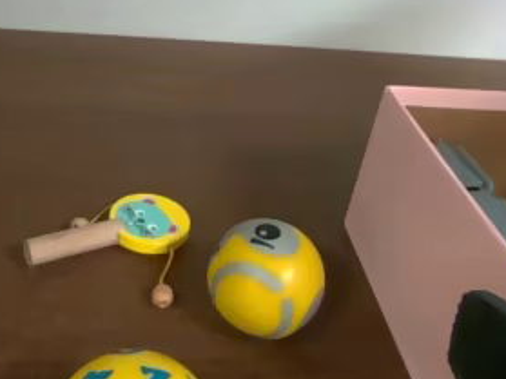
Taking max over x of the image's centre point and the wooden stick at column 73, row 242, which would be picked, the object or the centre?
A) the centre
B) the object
A

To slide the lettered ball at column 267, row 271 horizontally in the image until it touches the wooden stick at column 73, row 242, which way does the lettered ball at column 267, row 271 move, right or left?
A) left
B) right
A

